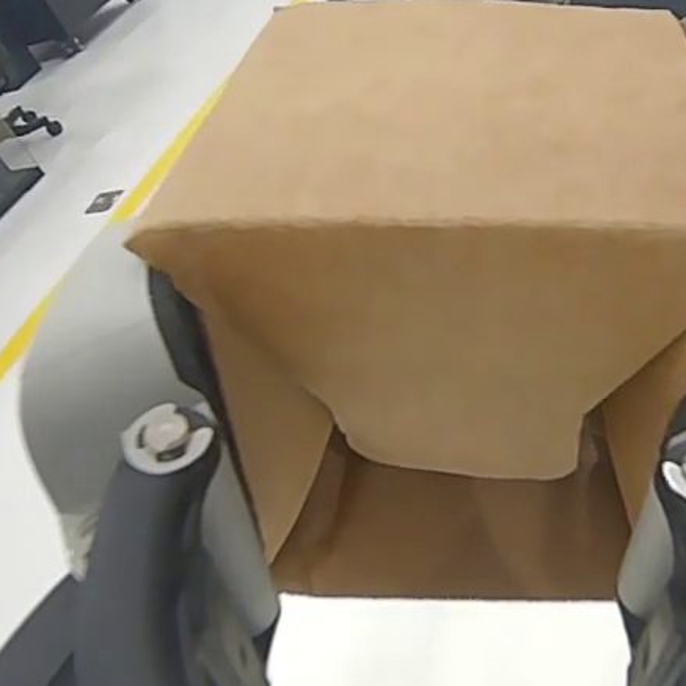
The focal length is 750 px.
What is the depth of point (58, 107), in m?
3.442
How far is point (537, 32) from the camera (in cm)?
12.5
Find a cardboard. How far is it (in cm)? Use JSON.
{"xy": [465, 247], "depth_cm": 9.4}
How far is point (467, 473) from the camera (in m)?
0.142
